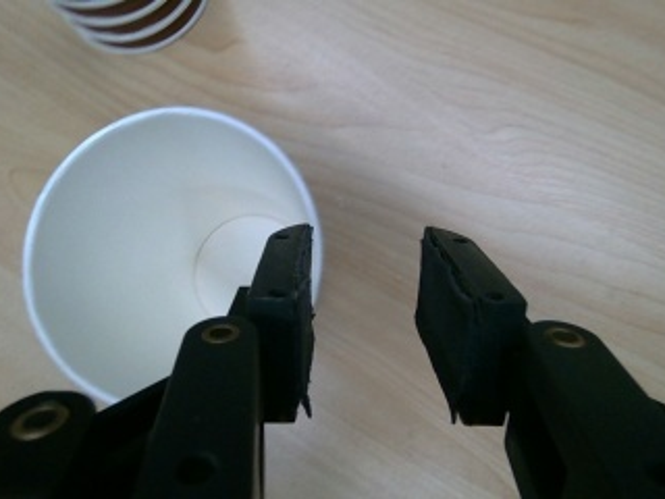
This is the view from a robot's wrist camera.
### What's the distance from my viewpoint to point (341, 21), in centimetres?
Roughly 24.8 centimetres from the viewpoint.

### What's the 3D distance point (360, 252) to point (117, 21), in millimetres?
Somewhere around 170 millimetres.

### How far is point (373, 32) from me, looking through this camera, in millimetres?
Close to 246 millimetres.

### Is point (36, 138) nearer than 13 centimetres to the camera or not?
nope

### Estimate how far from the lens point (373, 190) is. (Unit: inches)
It's about 9.4 inches away.

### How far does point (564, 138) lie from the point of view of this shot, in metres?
About 0.234 metres from the camera.

